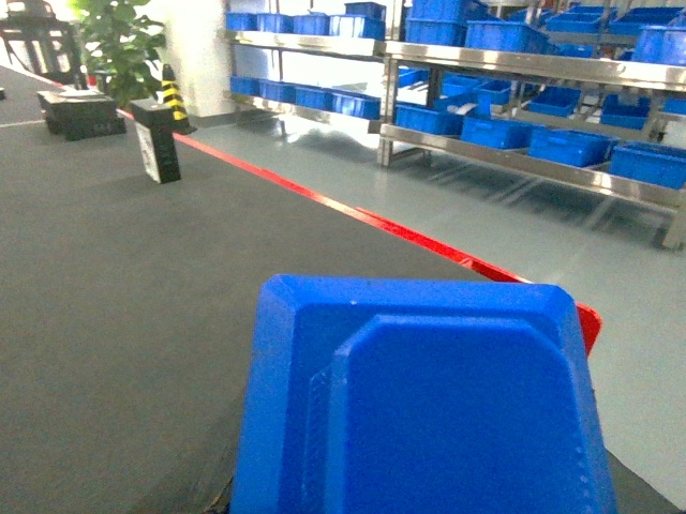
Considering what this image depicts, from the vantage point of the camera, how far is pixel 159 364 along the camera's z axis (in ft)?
1.281

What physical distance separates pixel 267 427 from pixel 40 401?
378 millimetres

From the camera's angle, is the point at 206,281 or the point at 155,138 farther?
the point at 155,138

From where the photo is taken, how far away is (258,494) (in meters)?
0.066

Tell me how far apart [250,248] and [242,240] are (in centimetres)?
3.0

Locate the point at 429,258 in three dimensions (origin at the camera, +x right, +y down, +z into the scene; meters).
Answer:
(0.103, -0.013, 0.585)

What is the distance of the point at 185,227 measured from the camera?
643 mm

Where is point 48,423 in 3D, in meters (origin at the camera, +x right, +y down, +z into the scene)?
(-0.233, 0.119, 0.330)

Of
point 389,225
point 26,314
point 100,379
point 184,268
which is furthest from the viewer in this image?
point 389,225

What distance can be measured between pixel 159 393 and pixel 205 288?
16.2 cm

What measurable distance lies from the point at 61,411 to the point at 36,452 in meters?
0.037

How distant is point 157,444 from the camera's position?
318 millimetres

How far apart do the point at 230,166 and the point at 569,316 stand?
2.933 ft

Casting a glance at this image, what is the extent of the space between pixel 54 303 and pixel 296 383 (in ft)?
1.674

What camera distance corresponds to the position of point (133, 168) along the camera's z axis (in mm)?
861

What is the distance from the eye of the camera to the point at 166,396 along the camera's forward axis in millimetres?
358

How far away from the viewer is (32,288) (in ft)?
1.602

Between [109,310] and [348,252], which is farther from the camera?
[348,252]

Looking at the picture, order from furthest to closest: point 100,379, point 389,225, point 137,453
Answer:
point 389,225 > point 100,379 > point 137,453

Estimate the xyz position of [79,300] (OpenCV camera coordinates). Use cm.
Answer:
(-29.9, 3.5, 47.2)

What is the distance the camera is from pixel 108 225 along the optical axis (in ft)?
2.101

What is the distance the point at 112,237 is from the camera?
60.6 cm

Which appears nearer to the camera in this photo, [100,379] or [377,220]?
[100,379]
